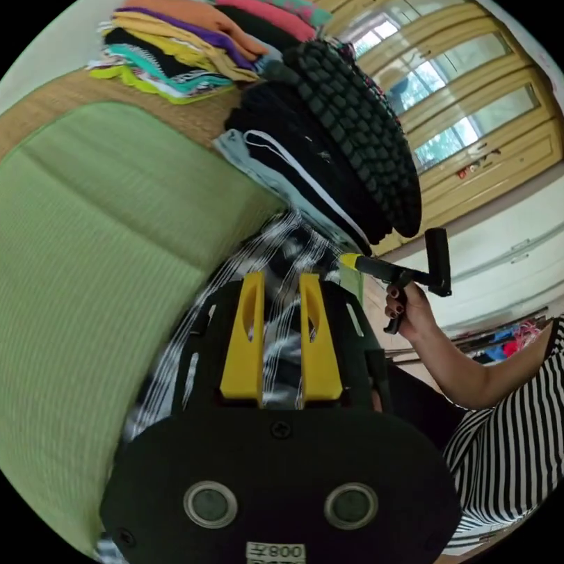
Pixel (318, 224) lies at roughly 38.7cm from the camera.
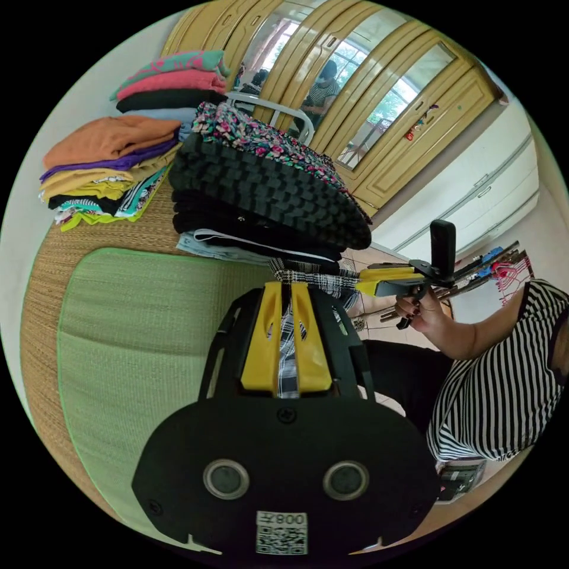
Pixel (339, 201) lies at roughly 23.2cm from the camera.
